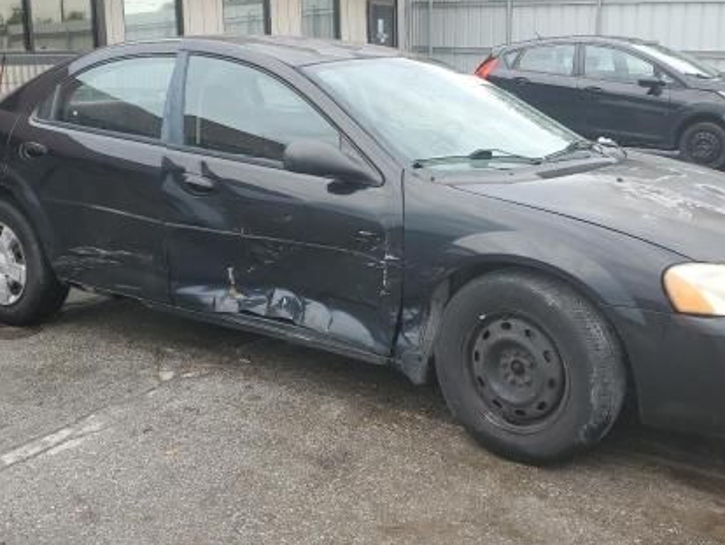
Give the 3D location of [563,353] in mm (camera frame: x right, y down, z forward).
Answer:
(681, 273, 3067)

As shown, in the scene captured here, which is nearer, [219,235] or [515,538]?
[515,538]

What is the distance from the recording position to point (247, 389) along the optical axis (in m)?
4.01

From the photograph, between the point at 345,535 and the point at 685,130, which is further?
the point at 685,130

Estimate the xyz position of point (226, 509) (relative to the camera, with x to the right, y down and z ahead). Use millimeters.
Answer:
(-443, 774, 3028)

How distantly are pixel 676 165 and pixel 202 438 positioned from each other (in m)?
2.43

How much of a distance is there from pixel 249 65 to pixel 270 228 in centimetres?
78

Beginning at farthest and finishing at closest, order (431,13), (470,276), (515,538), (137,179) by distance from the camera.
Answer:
(431,13), (137,179), (470,276), (515,538)

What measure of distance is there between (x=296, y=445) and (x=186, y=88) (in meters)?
1.72

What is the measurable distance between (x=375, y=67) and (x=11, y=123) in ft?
6.44

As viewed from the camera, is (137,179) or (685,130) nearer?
(137,179)

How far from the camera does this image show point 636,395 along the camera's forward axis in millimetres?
3073

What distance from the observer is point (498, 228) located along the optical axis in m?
3.21

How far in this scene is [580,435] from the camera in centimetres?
309

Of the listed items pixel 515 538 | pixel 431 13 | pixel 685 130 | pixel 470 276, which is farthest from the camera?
pixel 431 13

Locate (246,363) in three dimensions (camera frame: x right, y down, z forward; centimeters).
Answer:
(-55, 43, 434)

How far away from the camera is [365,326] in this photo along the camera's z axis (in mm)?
3583

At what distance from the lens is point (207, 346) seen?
4.60 metres

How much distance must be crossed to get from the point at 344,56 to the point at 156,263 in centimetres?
127

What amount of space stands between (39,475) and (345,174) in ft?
5.06

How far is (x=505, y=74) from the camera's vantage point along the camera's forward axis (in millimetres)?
11119

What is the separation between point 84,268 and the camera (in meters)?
4.49

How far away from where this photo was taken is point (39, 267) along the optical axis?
4.70 m
